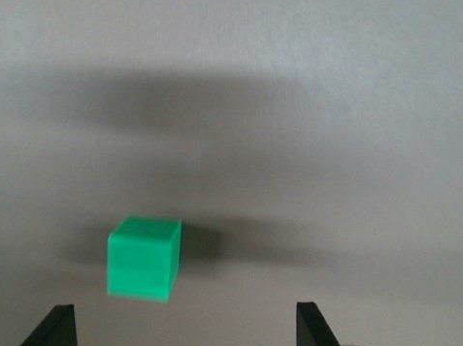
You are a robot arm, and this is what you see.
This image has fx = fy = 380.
planar end effector move to the green cube: 1.0 inches left, 0.7 inches up.
fingertips to the green cube along approach axis: 1.6 inches.
